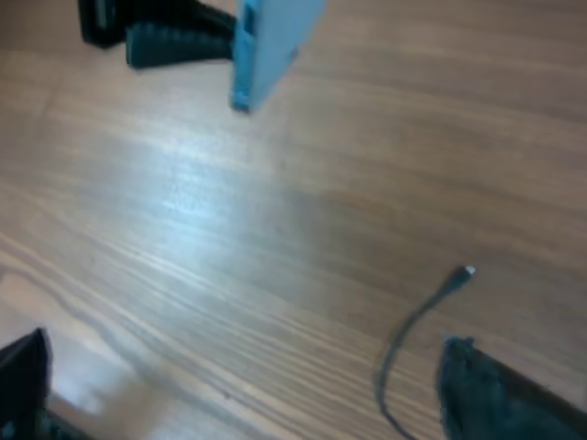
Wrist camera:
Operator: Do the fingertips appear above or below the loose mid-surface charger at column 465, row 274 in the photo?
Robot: Below
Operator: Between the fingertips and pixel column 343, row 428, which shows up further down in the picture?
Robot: Pixel column 343, row 428
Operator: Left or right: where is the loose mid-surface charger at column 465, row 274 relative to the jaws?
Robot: Right
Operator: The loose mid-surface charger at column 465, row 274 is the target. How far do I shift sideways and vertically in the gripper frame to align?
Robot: 219 mm to the right, 177 mm down
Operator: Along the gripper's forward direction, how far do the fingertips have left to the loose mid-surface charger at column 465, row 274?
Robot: 290 mm
